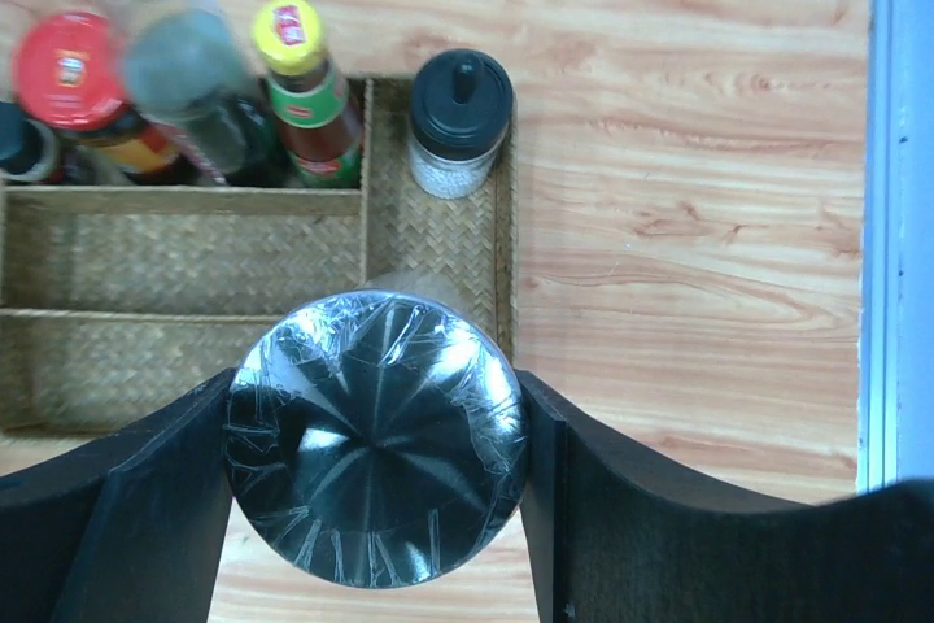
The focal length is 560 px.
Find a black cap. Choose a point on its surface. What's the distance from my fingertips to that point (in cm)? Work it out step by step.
Where the fingertips would meet: at (378, 381), depth ≈ 14.9 cm
Black cap: at (461, 94), depth ≈ 31.9 cm
Forward = object depth − fingertip depth = 31.9 − 14.9 = 17.0 cm
Right of the fingertips ≈ 4.0 cm
Down from the fingertips ≈ -14.2 cm
Straight-line distance = √(forward² + right² + down²) = √(17.0² + 4.0² + (-14.2)²) = 22.5 cm
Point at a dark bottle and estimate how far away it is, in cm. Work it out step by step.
Position in the image: (319, 120)
Edges: (273, 105), (348, 84)
Span in the image = √((348 − 273)² + (105 − 84)²) = 78 px
Real span ≈ 4.2 cm
Depth = focal length × real span ÷ span in the image = 560 × 4.2 ÷ 78 = 30.2 cm
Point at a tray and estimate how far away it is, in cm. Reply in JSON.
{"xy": [152, 275], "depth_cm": 43.0}
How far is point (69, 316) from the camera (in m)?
0.364
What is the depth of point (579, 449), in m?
0.091
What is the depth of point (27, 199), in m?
0.387
